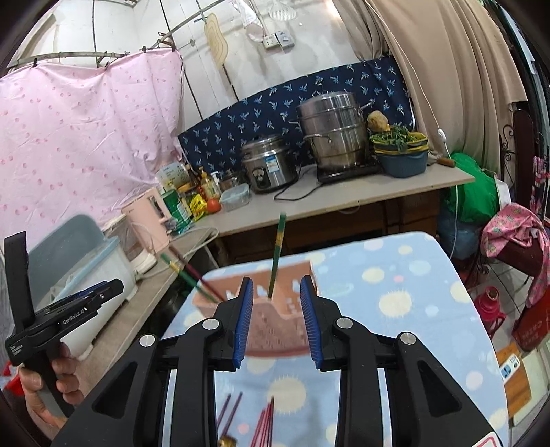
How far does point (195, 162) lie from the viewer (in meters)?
1.323

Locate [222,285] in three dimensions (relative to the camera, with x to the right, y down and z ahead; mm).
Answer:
(-89, 89, 336)

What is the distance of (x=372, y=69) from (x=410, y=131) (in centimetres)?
39.1

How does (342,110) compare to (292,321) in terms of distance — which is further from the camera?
(342,110)

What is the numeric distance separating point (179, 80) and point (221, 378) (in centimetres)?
159.6

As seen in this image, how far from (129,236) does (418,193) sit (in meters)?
1.179

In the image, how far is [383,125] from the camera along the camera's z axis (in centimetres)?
78.5

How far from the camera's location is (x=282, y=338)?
291mm

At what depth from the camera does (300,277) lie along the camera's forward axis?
0.990 feet

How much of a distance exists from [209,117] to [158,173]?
457 millimetres

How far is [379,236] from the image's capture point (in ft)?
2.777

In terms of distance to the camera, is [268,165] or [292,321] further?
[268,165]

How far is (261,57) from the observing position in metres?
0.982

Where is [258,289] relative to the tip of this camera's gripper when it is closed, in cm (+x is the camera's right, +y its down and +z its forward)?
(-3.0, 5.5, 19.8)

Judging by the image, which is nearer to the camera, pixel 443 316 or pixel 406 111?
pixel 443 316

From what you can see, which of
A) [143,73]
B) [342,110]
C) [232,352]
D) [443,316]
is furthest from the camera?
[143,73]

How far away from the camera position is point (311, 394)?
237 millimetres

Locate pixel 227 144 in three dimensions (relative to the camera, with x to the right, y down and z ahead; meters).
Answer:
(-0.302, -0.538, 1.220)

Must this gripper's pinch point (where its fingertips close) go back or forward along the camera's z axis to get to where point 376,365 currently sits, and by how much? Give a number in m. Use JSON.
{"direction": "back", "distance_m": 0.076}

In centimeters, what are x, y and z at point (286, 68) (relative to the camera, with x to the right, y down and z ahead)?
(6.2, -97.5, 100.2)

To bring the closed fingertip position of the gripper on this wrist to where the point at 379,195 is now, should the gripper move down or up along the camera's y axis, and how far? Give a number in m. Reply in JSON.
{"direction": "up", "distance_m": 0.154}

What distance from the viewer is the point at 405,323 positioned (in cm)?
27.4

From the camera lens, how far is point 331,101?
68.8cm

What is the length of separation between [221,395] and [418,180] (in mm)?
844

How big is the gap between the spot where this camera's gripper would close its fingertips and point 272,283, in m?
0.169

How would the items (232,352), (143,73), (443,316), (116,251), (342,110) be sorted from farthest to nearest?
(143,73)
(342,110)
(116,251)
(443,316)
(232,352)

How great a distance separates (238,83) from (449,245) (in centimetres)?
150.1
